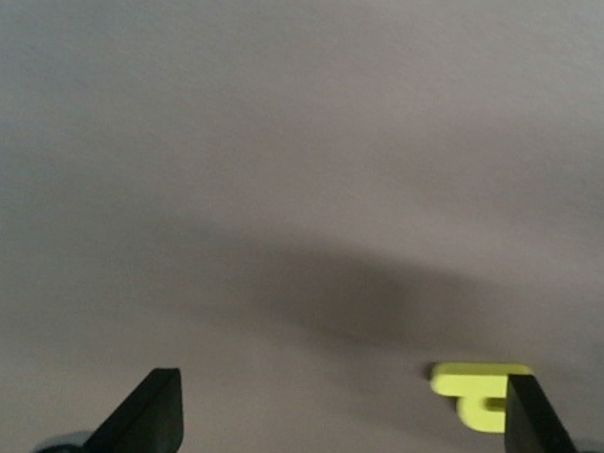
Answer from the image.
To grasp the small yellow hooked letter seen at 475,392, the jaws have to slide right.
